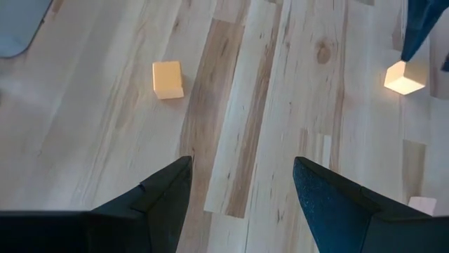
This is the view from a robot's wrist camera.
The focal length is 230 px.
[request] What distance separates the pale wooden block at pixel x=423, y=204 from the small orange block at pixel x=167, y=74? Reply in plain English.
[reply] It comes to 0.306 m.
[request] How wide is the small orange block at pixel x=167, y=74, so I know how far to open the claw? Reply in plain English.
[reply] 0.030 m or so.
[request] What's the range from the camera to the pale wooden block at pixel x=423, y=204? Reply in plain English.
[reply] Estimated at 0.244 m.
